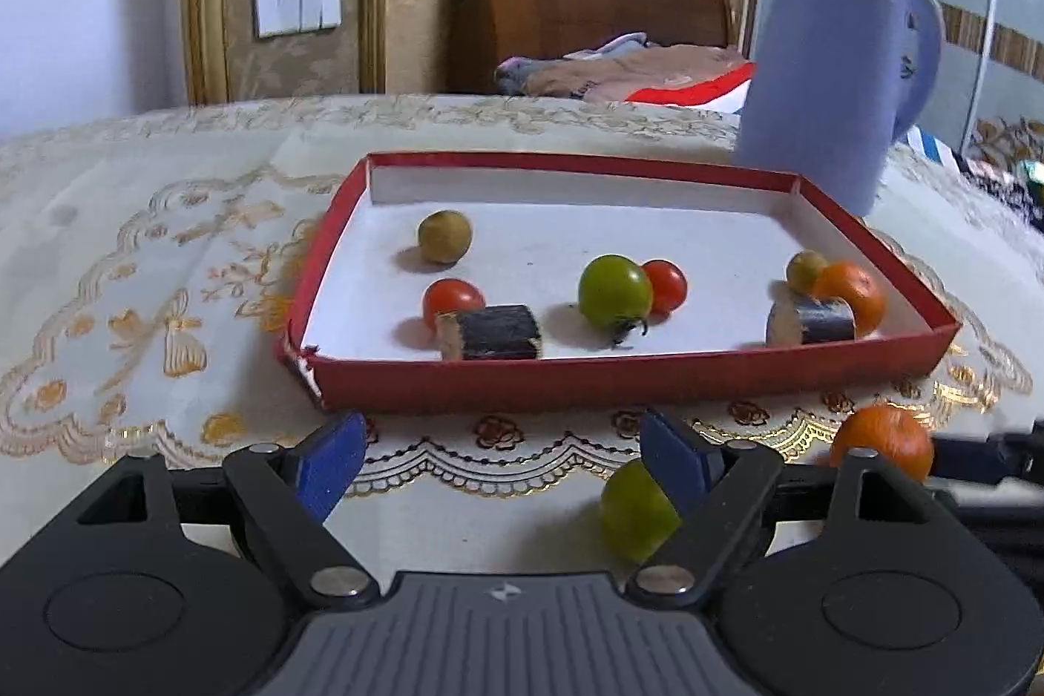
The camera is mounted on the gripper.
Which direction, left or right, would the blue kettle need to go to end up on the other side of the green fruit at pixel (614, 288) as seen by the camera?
left
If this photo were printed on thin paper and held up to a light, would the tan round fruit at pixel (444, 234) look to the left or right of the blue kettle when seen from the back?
right
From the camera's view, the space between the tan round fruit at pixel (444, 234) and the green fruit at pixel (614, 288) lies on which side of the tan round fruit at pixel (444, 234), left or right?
right
